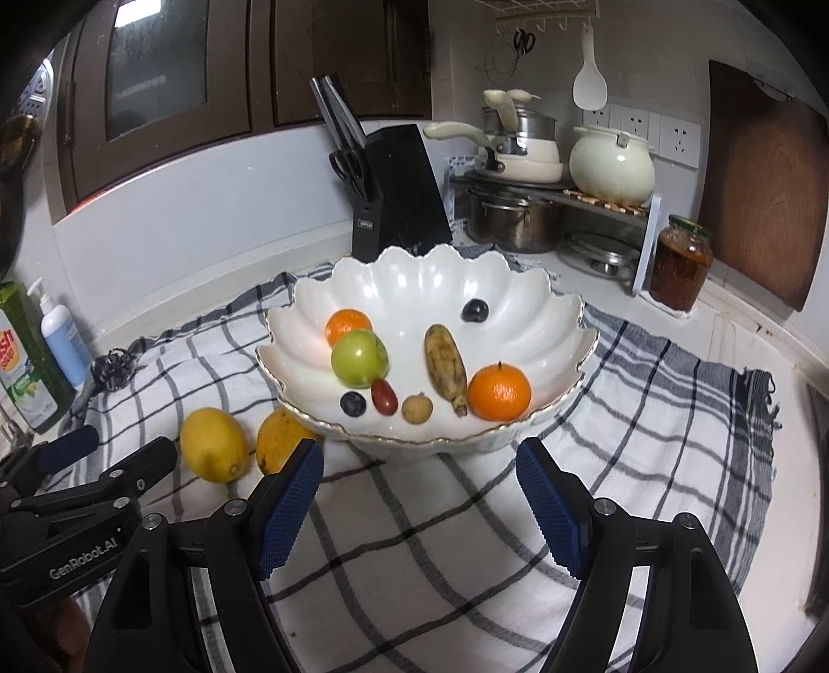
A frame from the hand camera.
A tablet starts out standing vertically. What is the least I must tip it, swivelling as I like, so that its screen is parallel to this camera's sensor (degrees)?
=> 35°
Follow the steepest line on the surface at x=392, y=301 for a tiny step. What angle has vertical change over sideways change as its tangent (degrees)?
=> 41°
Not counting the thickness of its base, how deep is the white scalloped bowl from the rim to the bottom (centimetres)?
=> 6.3 cm
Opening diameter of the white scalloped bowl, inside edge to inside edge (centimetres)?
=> 27.4 cm
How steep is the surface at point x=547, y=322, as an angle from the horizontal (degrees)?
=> 57°
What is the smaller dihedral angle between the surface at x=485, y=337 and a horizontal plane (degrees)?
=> 10°
